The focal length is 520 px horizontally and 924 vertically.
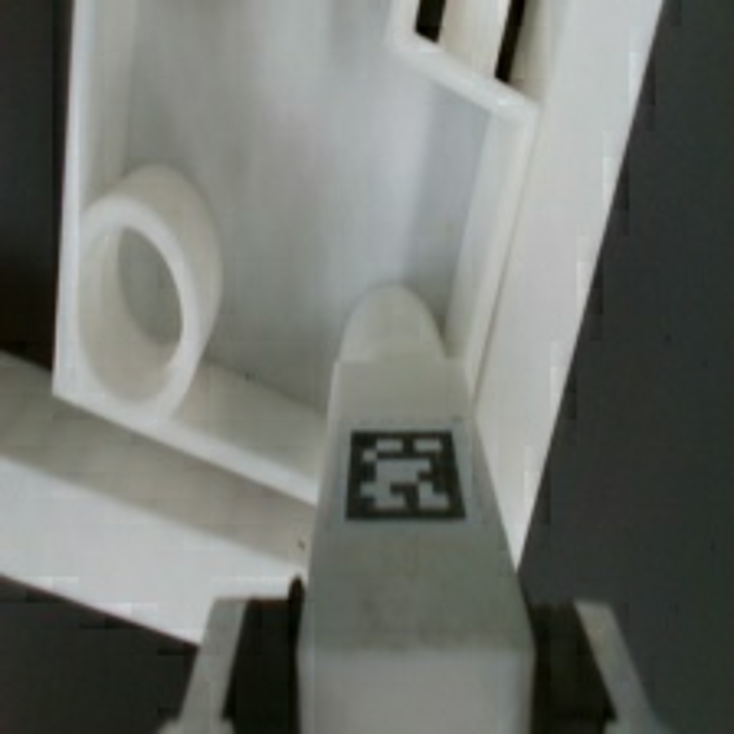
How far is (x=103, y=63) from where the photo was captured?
0.12 m

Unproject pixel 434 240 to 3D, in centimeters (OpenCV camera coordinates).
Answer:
(1.8, -1.9, 14.8)

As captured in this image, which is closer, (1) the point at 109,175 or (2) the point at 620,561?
(1) the point at 109,175

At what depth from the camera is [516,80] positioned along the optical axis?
0.14 meters

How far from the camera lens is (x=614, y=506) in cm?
17.2

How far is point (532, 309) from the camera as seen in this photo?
0.415 ft

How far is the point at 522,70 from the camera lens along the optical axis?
13.1cm

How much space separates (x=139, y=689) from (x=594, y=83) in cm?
17.7

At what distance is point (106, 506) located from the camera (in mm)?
136

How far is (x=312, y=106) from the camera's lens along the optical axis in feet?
0.46

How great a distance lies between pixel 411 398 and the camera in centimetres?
9.8

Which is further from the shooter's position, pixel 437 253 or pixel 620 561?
pixel 620 561

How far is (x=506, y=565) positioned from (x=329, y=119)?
9.2cm

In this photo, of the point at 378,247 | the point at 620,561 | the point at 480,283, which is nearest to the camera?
the point at 480,283

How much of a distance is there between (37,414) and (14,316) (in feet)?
0.07

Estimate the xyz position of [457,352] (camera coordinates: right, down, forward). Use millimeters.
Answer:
(22, -1, 136)

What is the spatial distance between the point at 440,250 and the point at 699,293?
8.0 centimetres

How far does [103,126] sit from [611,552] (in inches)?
6.64

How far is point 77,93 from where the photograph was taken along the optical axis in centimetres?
11.2

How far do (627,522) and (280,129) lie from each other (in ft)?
0.43

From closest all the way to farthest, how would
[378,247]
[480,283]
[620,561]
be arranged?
[480,283] → [378,247] → [620,561]

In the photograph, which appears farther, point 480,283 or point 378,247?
point 378,247

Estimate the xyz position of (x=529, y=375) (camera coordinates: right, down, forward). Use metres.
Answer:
(0.039, 0.002, 0.130)
